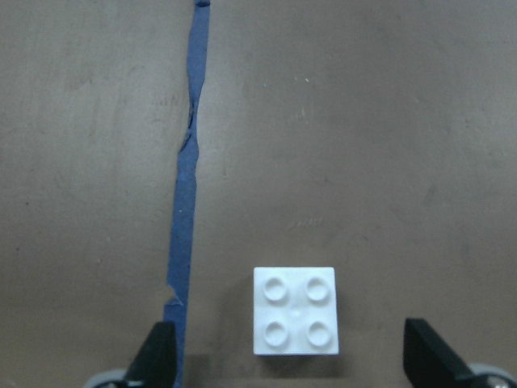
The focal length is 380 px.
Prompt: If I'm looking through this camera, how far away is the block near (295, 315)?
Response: 0.141 m.

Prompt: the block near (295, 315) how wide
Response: 0.031 m.

